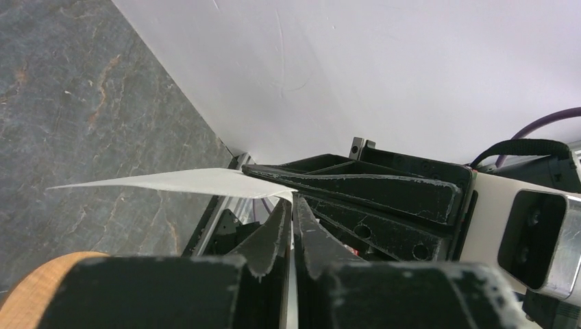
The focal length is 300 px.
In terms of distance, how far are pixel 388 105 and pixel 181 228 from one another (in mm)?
533

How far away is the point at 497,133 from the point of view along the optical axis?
2.320 ft

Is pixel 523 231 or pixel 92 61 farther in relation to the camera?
pixel 92 61

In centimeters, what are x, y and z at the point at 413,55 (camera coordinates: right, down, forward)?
(25.1, -23.2, 62.6)

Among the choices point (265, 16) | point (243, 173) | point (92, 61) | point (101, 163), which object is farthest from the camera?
point (265, 16)

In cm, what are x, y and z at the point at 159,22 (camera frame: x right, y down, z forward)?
(-30.5, -32.1, 65.9)

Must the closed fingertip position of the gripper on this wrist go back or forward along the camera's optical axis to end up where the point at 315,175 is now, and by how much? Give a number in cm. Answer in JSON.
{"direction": "forward", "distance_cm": 4.4}

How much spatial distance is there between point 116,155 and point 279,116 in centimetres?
38.8

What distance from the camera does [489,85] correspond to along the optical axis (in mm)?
640

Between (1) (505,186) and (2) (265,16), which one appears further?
(2) (265,16)

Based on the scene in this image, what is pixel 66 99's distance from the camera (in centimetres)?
45.6

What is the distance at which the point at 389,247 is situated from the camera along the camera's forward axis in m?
0.17

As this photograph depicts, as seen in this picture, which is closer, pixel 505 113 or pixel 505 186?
pixel 505 186

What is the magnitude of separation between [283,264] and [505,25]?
27.75 inches

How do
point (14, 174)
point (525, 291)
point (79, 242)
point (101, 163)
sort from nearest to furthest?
point (525, 291) < point (14, 174) < point (79, 242) < point (101, 163)

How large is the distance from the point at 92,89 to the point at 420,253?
56.4 cm

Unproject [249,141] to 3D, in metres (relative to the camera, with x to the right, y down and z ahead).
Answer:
(-0.127, -0.066, 0.827)

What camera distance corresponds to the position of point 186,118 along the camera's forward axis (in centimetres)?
68.3

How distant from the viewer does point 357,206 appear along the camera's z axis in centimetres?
17.4

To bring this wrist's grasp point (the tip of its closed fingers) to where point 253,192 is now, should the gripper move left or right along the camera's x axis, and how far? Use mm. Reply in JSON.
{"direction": "left", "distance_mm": 21}

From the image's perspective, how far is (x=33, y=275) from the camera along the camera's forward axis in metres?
0.25

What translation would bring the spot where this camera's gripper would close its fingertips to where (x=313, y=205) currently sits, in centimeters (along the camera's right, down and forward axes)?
(1.3, 0.6, 2.8)

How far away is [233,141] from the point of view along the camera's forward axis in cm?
79.7

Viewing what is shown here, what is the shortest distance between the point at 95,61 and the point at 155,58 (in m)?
0.15

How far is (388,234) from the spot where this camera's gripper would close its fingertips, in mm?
60

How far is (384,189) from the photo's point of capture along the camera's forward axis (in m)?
0.17

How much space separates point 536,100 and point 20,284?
89.0cm
